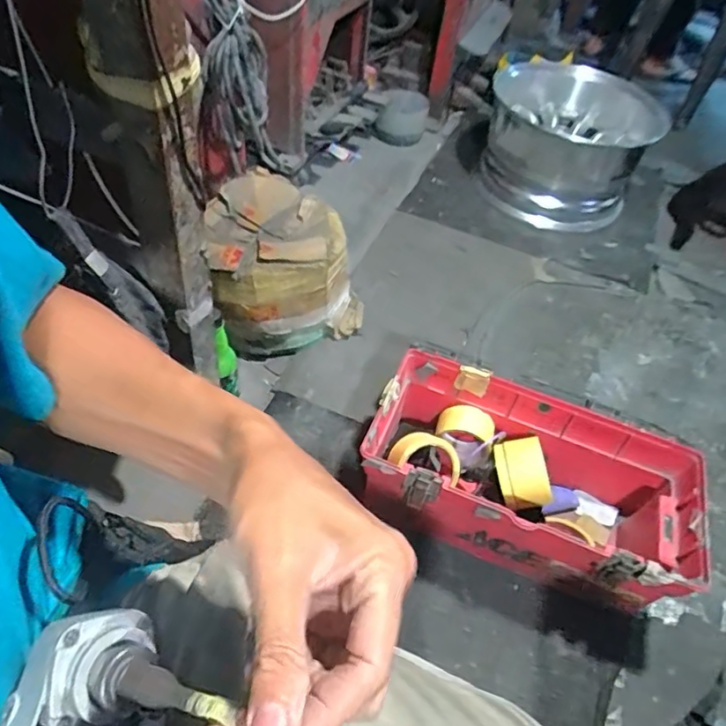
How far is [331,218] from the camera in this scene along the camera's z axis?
91.7 centimetres

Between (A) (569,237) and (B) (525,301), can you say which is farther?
(A) (569,237)

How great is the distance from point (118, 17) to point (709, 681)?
3.128 ft

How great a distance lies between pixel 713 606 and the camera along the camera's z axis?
0.751 metres

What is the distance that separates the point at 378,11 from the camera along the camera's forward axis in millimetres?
1661

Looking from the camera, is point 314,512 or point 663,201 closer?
point 314,512

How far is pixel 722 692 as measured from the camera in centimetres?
66.9

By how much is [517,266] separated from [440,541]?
0.694 metres

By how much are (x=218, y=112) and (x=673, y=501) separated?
3.148 feet

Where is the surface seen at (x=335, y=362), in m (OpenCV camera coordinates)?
(-0.050, -0.001, 0.963)

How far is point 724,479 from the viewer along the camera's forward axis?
881 mm

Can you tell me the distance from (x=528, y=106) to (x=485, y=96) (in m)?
0.255

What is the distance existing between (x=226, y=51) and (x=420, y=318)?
0.579 metres

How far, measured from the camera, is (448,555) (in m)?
0.757

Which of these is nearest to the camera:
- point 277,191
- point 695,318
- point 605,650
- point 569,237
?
point 605,650

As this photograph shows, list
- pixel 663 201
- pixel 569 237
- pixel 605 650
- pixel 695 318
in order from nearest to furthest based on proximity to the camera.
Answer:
pixel 605 650 < pixel 695 318 < pixel 569 237 < pixel 663 201

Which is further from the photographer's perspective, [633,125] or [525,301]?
[633,125]

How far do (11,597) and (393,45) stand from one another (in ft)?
6.079

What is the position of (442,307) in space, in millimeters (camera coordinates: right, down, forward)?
(161, -111, 1085)

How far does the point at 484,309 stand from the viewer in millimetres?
1079

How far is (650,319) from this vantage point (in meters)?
1.104

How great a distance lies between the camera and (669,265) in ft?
4.072

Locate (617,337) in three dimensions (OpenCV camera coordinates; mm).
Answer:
(511, -50, 1077)
